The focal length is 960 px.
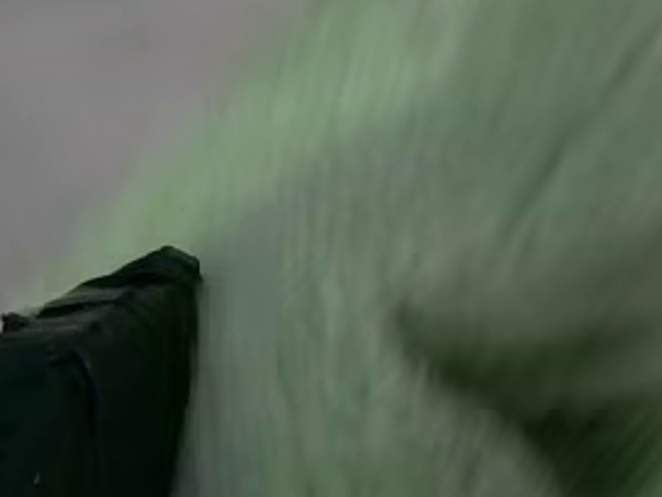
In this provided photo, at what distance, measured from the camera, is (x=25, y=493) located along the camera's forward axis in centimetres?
6.6

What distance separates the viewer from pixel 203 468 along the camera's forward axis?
8.6 centimetres

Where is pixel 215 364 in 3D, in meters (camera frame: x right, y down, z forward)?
(-0.010, 0.010, 0.088)

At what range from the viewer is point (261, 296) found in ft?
0.300

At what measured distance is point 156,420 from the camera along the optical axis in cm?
9.0

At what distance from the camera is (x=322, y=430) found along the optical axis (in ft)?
0.286

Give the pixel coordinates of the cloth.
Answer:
(580, 242)

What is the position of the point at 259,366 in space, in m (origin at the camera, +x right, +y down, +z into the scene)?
(-0.006, 0.011, 0.088)

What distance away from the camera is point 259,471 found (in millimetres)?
86

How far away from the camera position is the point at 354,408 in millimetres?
88

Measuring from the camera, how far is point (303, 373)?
0.290 feet
